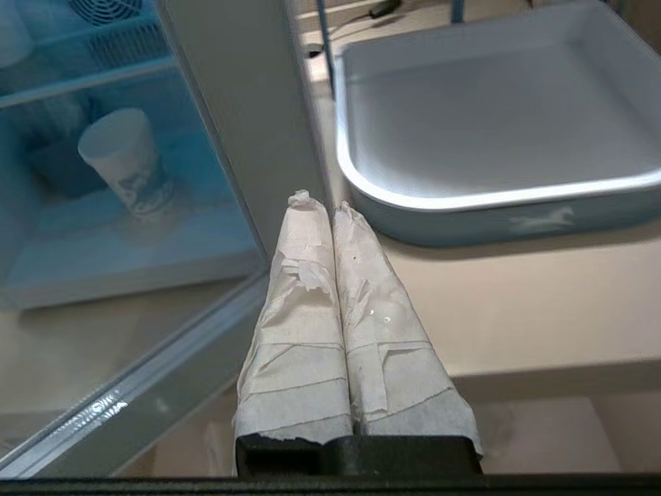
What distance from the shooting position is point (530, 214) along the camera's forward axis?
42.9 cm

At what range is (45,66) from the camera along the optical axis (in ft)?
1.539

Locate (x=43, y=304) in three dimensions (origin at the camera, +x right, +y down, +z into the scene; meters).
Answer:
(-0.318, 0.062, 0.465)

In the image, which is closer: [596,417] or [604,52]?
[604,52]

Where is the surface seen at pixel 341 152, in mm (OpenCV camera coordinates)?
(11, -101, 476)

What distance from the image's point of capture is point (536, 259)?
0.434 meters

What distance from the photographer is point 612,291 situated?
40.2 centimetres

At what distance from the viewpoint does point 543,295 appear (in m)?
0.408

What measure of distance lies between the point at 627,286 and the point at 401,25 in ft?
1.835

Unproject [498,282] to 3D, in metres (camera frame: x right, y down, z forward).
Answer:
(0.153, 0.031, 0.424)

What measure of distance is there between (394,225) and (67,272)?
0.344 meters

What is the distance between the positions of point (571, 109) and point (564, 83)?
0.057m

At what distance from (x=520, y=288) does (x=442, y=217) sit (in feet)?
0.308

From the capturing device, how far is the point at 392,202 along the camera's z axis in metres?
0.425

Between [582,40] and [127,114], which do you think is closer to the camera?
[127,114]

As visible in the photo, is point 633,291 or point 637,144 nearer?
point 633,291

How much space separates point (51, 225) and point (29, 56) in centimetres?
18.8

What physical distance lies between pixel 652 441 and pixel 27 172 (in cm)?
89.7

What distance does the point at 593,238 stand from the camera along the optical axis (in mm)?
439

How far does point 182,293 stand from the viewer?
1.524 feet

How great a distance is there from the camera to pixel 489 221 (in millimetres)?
434

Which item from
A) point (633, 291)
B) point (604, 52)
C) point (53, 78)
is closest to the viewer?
point (633, 291)

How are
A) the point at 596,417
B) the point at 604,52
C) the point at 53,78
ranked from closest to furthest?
1. the point at 53,78
2. the point at 604,52
3. the point at 596,417
